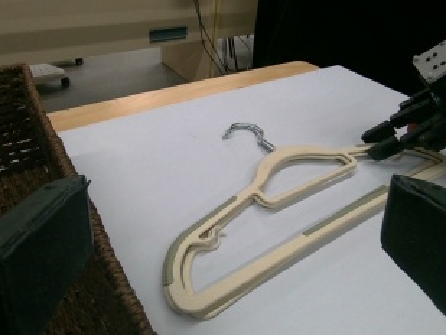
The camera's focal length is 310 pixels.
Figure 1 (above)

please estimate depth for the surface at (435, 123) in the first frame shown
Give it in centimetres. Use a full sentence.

From where the picture was taken, the surface at (435, 123) in the first frame shown is about 38 cm away.

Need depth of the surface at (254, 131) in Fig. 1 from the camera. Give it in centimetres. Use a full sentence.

The depth of the surface at (254, 131) in Fig. 1 is 46 cm.

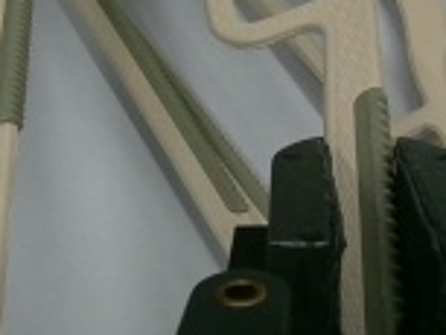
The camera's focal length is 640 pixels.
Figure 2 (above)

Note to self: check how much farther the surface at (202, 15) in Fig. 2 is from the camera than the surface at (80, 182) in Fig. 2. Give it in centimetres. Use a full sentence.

With the surface at (80, 182) in Fig. 2 set to zero depth, the surface at (202, 15) in Fig. 2 sits at 4 cm.

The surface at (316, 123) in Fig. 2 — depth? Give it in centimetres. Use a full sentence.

By my estimate, the surface at (316, 123) in Fig. 2 is 21 cm from the camera.

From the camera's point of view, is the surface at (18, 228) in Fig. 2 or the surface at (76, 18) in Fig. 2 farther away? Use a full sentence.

Looking at the surface at (76, 18) in Fig. 2 and the surface at (18, 228) in Fig. 2, the one further back is the surface at (76, 18) in Fig. 2.

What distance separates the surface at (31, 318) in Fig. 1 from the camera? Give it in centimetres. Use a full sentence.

The distance between the camera and the surface at (31, 318) in Fig. 1 comes out to 6 cm.

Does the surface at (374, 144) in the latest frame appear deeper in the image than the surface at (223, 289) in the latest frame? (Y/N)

Y

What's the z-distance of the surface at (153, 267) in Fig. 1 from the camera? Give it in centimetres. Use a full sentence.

Relative to the camera, the surface at (153, 267) in Fig. 1 sits at a depth of 27 cm.

